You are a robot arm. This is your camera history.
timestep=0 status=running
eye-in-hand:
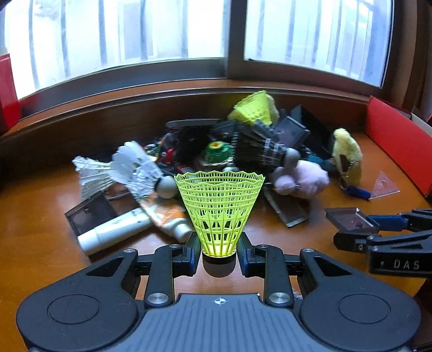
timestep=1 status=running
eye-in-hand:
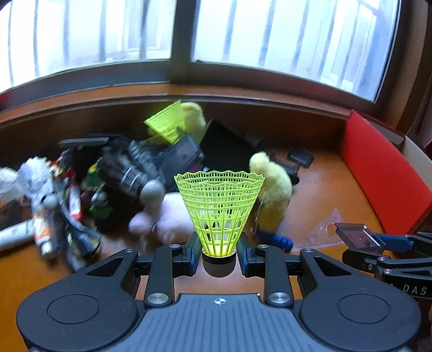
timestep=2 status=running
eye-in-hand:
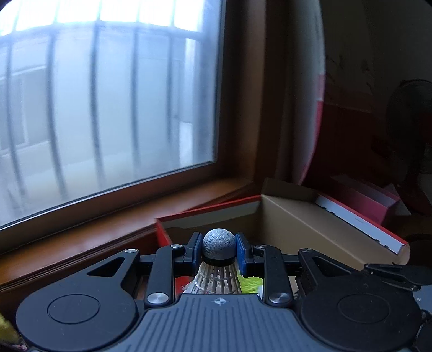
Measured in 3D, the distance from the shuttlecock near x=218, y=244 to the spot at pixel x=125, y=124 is 50 cm.
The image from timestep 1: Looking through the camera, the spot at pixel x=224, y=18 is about 46 cm away.
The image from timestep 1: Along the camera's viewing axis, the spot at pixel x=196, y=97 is 36 cm out.
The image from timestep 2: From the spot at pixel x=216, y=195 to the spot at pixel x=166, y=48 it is 45 cm.
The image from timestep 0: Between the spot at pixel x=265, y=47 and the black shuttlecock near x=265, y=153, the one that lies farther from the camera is the spot at pixel x=265, y=47.
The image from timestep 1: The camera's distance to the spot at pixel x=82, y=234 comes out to 19 cm.
